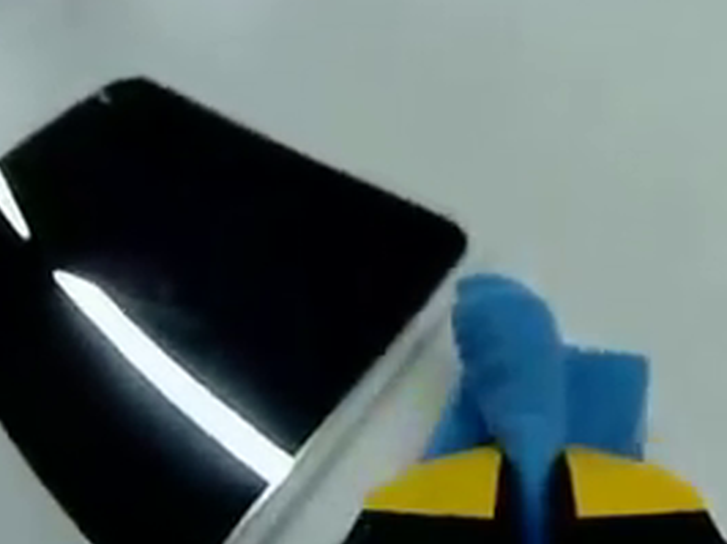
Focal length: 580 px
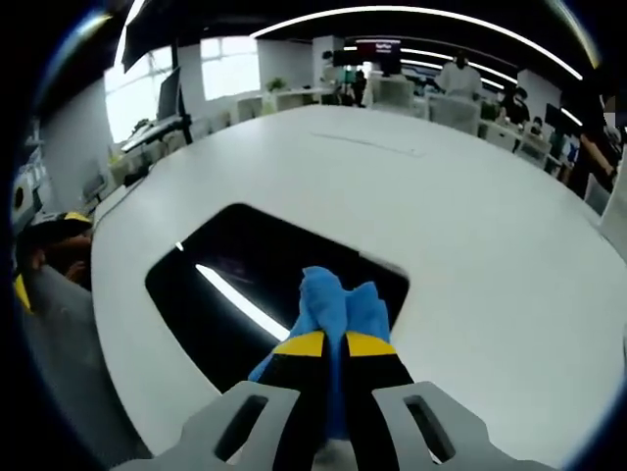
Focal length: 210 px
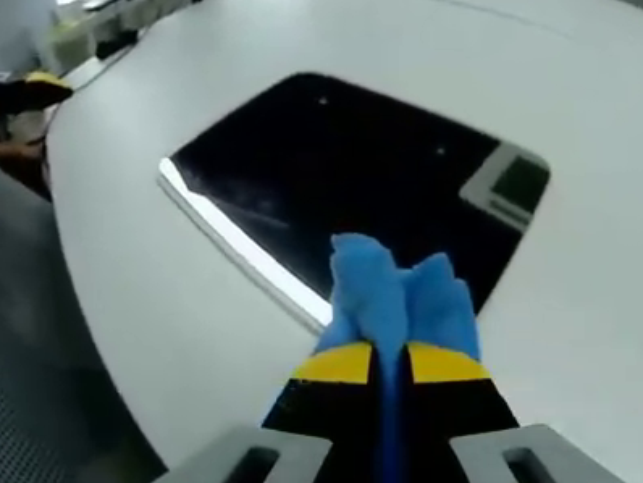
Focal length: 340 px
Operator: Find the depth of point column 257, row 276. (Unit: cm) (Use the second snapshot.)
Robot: approx. 16.4 centimeters
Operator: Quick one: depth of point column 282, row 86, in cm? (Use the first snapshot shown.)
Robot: approx. 28.2 centimeters
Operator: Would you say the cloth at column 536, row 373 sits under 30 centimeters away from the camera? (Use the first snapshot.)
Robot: yes
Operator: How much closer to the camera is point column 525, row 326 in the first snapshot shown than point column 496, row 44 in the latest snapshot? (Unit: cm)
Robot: 17.0 centimeters
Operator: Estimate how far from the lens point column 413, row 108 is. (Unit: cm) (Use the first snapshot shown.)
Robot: approx. 25.9 centimeters
